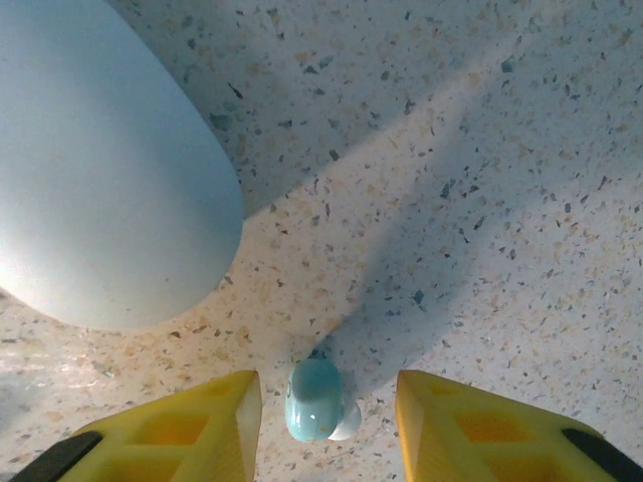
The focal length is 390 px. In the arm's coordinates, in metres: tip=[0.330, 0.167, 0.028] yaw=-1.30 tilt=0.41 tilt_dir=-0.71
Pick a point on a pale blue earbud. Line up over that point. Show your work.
Pale blue earbud: at (313, 401)
Going straight down, the gripper lands at: (320, 378)
Offset right in the image ≈ -0.003 m
Offset up in the image ≈ -0.003 m
Image right, in the arm's axes = (cos(yaw), sin(yaw)) = (cos(-1.30), sin(-1.30)) = (0.267, -0.964)
Image up, in the arm's axes = (-sin(yaw), cos(yaw)) = (0.964, 0.267)
Move = offset right × image right + offset up × image up = -0.003 × (0.267, -0.964) + (-0.003) × (0.964, 0.267) = (-0.004, 0.002) m
New position = tip + move = (0.330, 0.167) + (-0.004, 0.002) = (0.326, 0.169) m
Length of the move = √((-0.004)² + 0.002²) = 0.004 m
Lined up before the move (within 0.02 m)? 0.004 < 0.02, so yes
